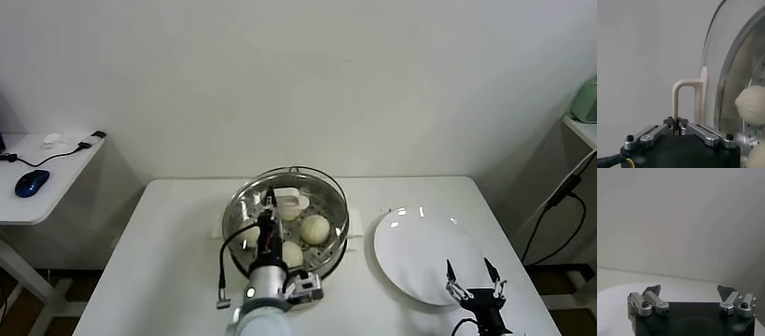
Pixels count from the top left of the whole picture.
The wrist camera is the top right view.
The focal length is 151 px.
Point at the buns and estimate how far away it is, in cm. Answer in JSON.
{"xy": [754, 104], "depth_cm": 26.6}
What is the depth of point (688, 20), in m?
0.522
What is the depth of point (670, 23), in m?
0.526
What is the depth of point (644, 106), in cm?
57.4
